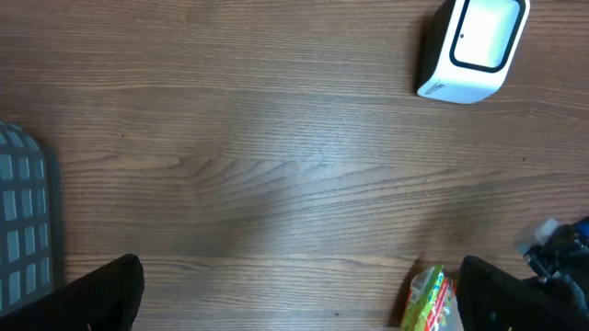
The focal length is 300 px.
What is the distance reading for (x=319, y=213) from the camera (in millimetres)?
392

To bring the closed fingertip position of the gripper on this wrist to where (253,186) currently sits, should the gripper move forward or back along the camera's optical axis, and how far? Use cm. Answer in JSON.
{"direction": "forward", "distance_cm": 28.8}

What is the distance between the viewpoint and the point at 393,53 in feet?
1.344

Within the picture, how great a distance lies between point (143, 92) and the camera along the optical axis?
1.220 ft

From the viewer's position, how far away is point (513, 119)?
427 mm

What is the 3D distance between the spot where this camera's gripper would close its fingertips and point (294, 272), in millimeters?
309

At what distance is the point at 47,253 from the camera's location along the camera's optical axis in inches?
12.29

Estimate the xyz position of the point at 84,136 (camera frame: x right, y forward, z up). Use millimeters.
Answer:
(-260, 363, 37)

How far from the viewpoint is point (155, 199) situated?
1.212 feet

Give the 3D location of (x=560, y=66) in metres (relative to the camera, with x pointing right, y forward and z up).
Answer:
(0.390, 0.438, 0.148)

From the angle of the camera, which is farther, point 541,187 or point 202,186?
point 541,187

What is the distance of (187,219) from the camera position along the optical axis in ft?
1.224

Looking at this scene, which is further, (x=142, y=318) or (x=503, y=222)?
(x=503, y=222)

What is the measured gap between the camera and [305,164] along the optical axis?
0.392 metres

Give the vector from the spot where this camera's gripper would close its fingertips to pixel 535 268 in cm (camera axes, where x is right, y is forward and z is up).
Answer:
(20.4, 15.6, -5.3)

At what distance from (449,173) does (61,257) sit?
507 millimetres

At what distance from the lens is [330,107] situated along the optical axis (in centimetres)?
39.8

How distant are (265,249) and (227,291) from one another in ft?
0.231

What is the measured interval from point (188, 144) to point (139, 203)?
0.307 feet

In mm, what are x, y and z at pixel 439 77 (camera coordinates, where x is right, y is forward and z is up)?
(170, 354, 106)

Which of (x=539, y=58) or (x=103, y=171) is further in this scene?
(x=539, y=58)

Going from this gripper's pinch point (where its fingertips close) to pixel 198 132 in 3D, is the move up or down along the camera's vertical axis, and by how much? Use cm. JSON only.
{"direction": "up", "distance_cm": 7.6}

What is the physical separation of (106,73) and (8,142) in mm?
137

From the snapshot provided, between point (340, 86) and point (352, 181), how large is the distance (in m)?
0.128

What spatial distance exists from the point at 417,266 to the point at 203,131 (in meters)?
0.336
